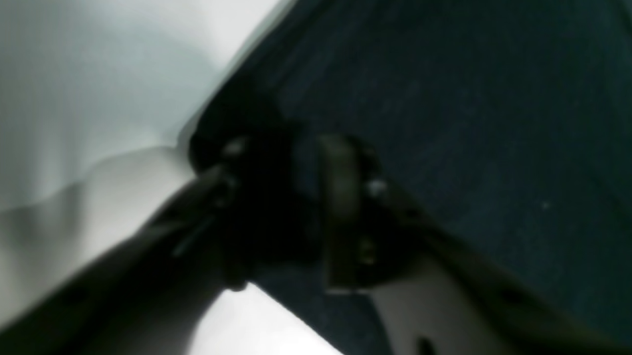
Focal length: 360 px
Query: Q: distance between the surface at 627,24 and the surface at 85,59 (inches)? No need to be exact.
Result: 15 inches
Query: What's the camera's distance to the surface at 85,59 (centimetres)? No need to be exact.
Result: 14 centimetres
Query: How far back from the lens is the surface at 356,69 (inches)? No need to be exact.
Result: 8 inches
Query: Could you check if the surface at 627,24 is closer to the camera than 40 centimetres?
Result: Yes
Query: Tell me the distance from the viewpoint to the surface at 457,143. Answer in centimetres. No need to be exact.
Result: 22 centimetres
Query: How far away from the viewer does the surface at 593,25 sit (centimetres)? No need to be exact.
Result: 27 centimetres
